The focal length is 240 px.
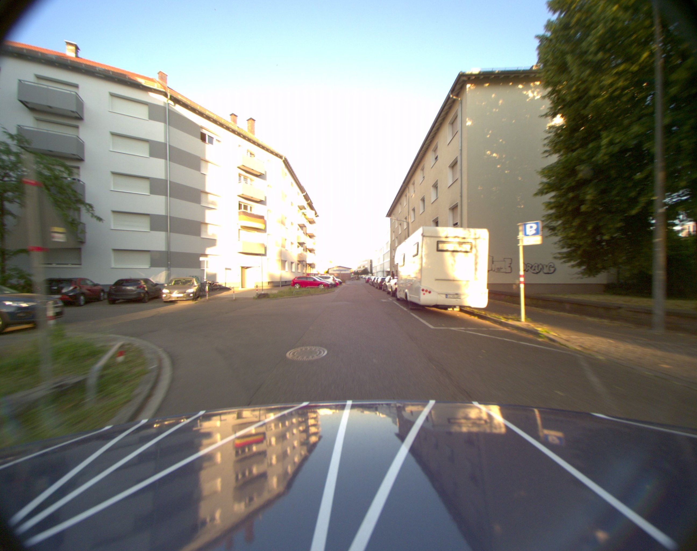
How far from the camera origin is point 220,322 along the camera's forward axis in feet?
28.6

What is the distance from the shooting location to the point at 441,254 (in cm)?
834

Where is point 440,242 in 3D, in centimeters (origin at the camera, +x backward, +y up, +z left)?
(-845, 123, -313)

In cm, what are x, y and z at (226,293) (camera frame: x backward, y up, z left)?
(-2065, -130, 1041)

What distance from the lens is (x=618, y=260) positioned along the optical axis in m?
8.80

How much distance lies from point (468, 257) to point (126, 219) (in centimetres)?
2315

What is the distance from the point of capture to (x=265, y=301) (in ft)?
52.9

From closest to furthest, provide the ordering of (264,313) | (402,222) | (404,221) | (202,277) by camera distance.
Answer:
(264,313)
(202,277)
(404,221)
(402,222)

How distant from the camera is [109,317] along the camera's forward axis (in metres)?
10.0

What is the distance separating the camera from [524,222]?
1475cm

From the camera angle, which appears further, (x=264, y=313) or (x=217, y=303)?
(x=217, y=303)

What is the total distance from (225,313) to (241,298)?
698 centimetres

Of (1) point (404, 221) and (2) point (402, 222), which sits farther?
(2) point (402, 222)

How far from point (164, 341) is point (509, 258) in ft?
55.8

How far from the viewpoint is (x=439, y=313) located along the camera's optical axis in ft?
34.1

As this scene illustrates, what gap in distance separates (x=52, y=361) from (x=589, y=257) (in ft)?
52.7

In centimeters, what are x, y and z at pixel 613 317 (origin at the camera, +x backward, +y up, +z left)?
(-689, -109, -741)

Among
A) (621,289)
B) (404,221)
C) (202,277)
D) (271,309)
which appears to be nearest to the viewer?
(271,309)

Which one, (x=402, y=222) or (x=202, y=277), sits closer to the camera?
(x=202, y=277)

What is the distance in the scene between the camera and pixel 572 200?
318 inches

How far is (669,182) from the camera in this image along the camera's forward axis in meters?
6.37

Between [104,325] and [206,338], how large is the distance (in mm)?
5041

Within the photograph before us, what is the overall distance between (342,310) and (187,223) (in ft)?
56.4
